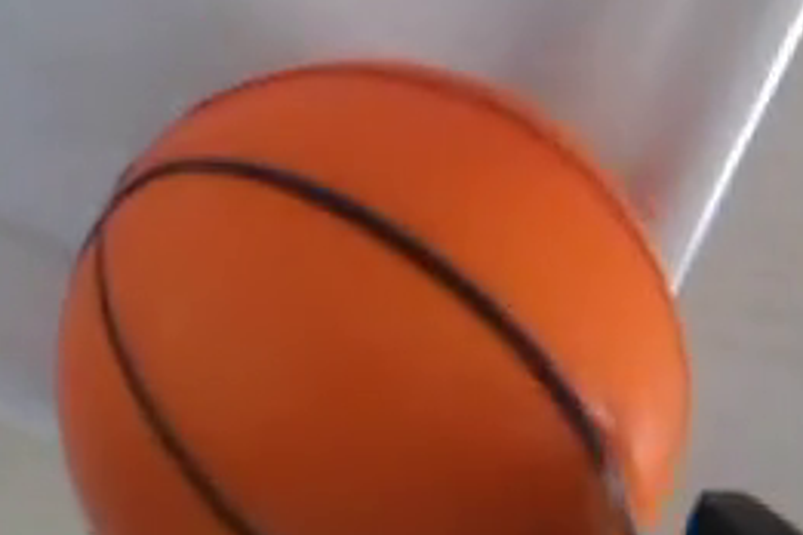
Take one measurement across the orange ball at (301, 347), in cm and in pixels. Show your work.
Real span ≈ 5.5 cm
Opposite edges: (87, 241), (649, 521)
Span in pixels = √((649 − 87)² + (521 − 241)²) = 628 px
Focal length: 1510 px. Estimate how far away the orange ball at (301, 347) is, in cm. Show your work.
Distance from the camera = focal length × real span ÷ span in pixels = 1510 × 5.5 ÷ 628 = 13.2 cm
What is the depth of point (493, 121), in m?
0.13
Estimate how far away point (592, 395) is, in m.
0.13
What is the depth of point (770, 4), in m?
0.17
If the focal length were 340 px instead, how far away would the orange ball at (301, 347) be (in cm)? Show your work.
Distance from the camera = focal length × real span ÷ span in pixels = 340 × 5.5 ÷ 628 = 3.0 cm
